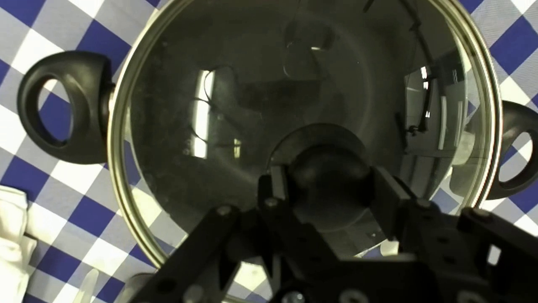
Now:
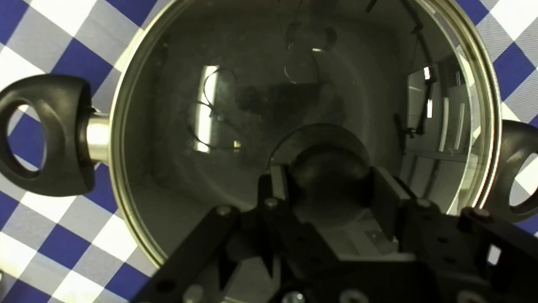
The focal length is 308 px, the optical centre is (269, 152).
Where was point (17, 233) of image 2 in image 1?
[49, 204]
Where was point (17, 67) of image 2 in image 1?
[42, 47]
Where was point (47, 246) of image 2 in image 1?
[76, 216]
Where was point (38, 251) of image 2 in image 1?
[68, 220]
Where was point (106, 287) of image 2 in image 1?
[131, 253]
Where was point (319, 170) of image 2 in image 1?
moved
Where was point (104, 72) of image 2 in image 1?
[123, 51]
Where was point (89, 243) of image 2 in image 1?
[114, 213]
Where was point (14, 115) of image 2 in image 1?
[42, 92]
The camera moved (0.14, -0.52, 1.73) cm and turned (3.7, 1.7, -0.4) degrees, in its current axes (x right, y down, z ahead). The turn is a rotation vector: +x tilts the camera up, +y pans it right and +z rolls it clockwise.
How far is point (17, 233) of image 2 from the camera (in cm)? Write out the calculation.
Match in image 1: (49, 204)
Lens distortion: small
Without the rotation = (49, 204) rotated by (-3.7, -1.7, 0.4) degrees = (31, 224)
Disparity in x = 31 - 17 = 14 px
Pixels from centre = 31 - 269 = -238 px
Depth = (focal length × move right - pixels from centre × move ahead) / disparity = (308 × 0.14 - (-238) × 1.73) / 14 = (43.12 - (-411.74)) / 14 = 454.86 / 14 = 32.5 cm
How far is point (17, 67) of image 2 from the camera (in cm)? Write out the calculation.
Match in image 1: (42, 47)
Lens distortion: small
Without the rotation = (42, 47) rotated by (-3.7, -1.7, 0.4) degrees = (33, 65)
Disparity in x = 33 - 17 = 16 px
Pixels from centre = 33 - 269 = -236 px
Depth = (focal length × move right - pixels from centre × move ahead) / disparity = (308 × 0.14 - (-236) × 1.73) / 16 = (43.12 - (-408.28)) / 16 = 451.4 / 16 = 28.2 cm
